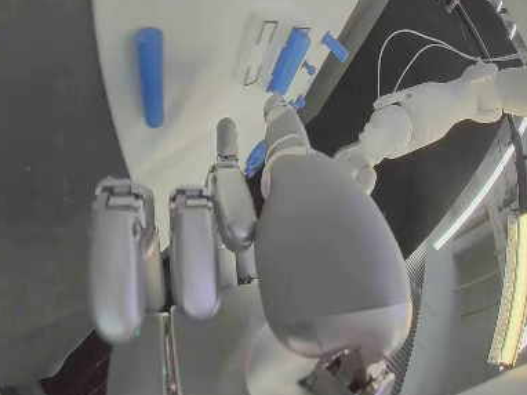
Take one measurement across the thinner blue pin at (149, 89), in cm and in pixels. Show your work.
Real size ≈ 4.9 cm
Edges: (148, 28), (150, 127)
Size in the image = √((150 - 148)² + (127 - 28)²) = 99 px
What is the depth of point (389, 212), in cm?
97.4
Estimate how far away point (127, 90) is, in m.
0.09
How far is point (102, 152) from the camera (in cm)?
10.0
